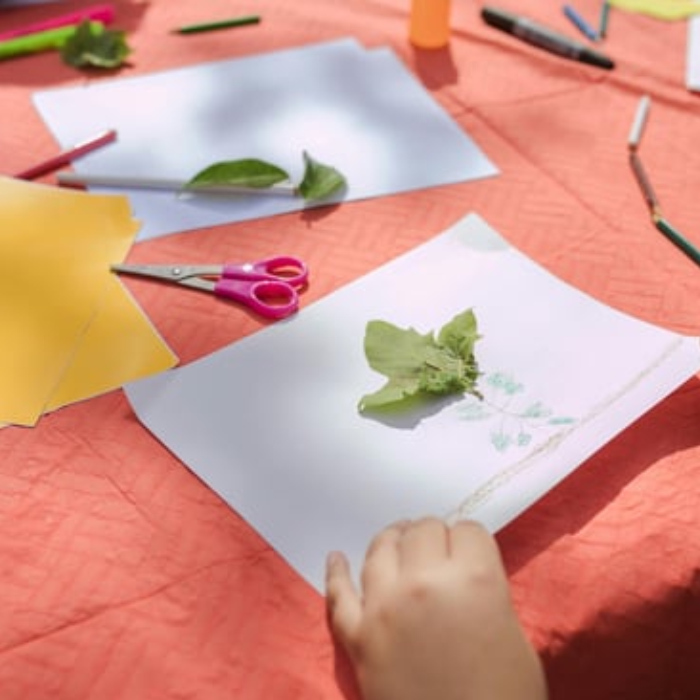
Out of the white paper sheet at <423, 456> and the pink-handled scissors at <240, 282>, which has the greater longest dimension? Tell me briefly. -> The white paper sheet, by longest dimension.
